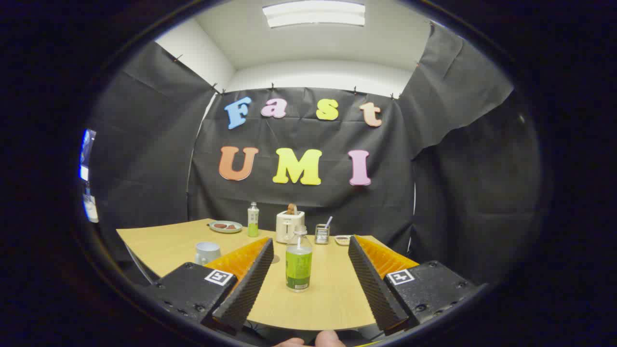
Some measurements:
| depth of the point at (282, 86) | 52.6 inches |
| extra camera distance the point at (321, 64) compared to the point at (226, 145) | 12.7 inches |
| distance between the point at (350, 180) and the point at (363, 185) | 4.0 inches |
| the point at (317, 71) depth value | 55.3 inches |
| depth of the point at (363, 185) | 41.2 inches |
